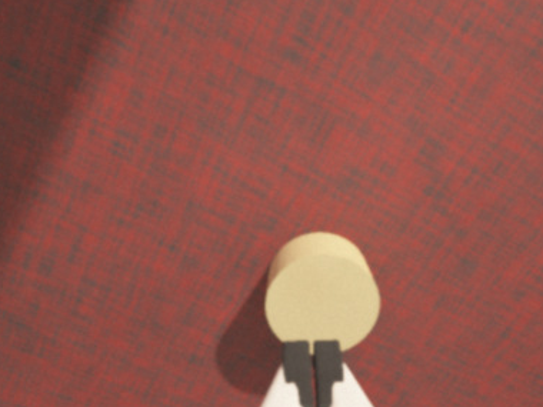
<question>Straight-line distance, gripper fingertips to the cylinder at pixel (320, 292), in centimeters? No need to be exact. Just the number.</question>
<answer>3</answer>
